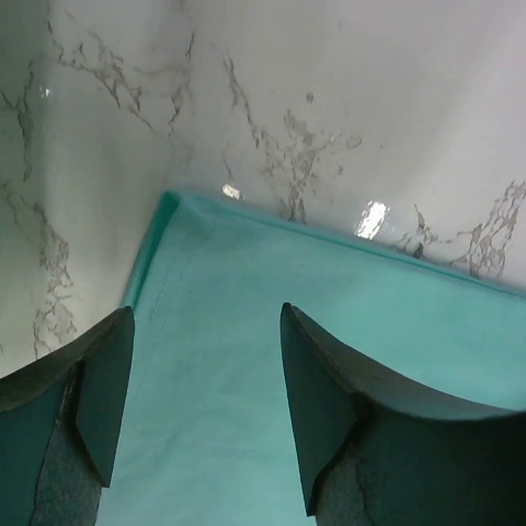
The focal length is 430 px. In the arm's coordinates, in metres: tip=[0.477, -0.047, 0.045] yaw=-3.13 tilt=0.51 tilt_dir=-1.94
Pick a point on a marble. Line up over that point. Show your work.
Marble: pixel (390, 123)
Going straight down, the gripper lands at: (190, 281)
Error right in the image ≈ 0.078 m
Error up in the image ≈ 0.061 m
Image right, in the arm's axes = (cos(yaw), sin(yaw)) = (cos(-3.13), sin(-3.13)) = (-1.000, -0.012)
Image up, in the arm's axes = (-sin(yaw), cos(yaw)) = (0.012, -1.000)
Move = error right · image right + error up · image up = 0.078 · (-1.000, -0.012) + 0.061 · (0.012, -1.000) = (-0.077, -0.062) m
Goal = tip + move = (0.477, -0.047) + (-0.077, -0.062) = (0.400, -0.109) m
Length of the move = √((-0.077)² + (-0.062)²) = 0.099 m
Lined up to begin with (within 0.02 m)? 0.099 ≥ 0.02, so no
